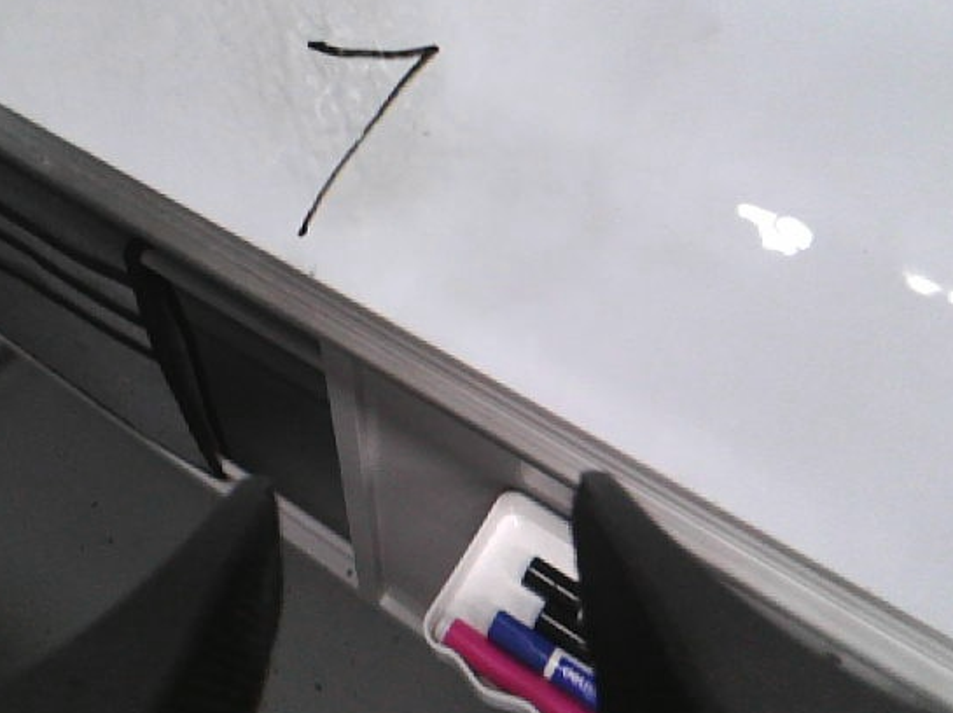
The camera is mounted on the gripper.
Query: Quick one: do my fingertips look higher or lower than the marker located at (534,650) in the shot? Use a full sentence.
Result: In the shot, the fingertips appear higher than the marker located at (534,650).
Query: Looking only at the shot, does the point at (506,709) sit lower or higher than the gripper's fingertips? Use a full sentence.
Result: In the shot, the point at (506,709) appears lower than the gripper's fingertips.
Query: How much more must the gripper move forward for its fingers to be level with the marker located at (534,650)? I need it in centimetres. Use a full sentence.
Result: Along the tool axis, the marker located at (534,650) sits beyond the tool tip by 22 cm.
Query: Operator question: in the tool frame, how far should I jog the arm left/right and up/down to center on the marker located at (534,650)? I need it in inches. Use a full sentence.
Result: To line the gripper up with the marker located at (534,650) in its own frame, it should move 2 in to the right and 9 in down.
